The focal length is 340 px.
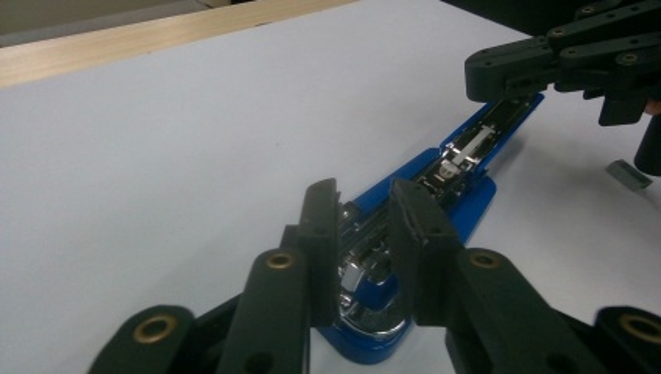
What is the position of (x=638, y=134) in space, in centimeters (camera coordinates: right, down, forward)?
(26.6, -4.6, 29.1)

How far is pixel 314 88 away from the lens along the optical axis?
0.261 m

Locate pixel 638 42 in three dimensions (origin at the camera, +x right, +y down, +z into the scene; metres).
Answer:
(0.137, -0.064, 0.150)

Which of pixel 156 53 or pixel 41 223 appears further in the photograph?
pixel 156 53

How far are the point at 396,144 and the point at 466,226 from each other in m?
0.079

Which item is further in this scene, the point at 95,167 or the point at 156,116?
the point at 156,116

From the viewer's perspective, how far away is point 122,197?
16.3cm

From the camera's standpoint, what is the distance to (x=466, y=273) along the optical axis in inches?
2.60

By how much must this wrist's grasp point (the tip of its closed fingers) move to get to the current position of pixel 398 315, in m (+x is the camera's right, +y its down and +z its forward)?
(0.016, 0.041, 0.014)

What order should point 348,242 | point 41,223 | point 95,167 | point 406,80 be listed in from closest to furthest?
1. point 348,242
2. point 41,223
3. point 95,167
4. point 406,80

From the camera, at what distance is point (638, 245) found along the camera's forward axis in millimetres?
196

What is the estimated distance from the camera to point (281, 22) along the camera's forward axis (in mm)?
340

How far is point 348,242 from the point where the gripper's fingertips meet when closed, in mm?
12

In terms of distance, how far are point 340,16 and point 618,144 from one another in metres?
0.293

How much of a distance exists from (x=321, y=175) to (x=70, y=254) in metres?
0.123

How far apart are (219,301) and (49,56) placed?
272mm

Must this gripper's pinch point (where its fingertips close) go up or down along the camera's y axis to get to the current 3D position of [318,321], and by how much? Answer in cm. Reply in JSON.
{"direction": "down", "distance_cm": 2.5}

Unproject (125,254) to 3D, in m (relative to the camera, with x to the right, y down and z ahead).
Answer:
(-0.087, 0.029, 0.143)

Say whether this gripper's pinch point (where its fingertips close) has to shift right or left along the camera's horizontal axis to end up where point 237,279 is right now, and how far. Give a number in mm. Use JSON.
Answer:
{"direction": "left", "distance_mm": 49}

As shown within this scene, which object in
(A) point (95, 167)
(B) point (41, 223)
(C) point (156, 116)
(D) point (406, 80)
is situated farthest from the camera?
(D) point (406, 80)

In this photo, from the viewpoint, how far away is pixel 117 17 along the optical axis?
4.117 feet

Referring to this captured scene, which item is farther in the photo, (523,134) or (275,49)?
(275,49)

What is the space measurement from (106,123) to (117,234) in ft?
0.274

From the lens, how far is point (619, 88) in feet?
0.499

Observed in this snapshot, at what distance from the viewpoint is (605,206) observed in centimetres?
21.6

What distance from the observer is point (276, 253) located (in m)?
0.075

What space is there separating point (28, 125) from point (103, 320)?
133 millimetres
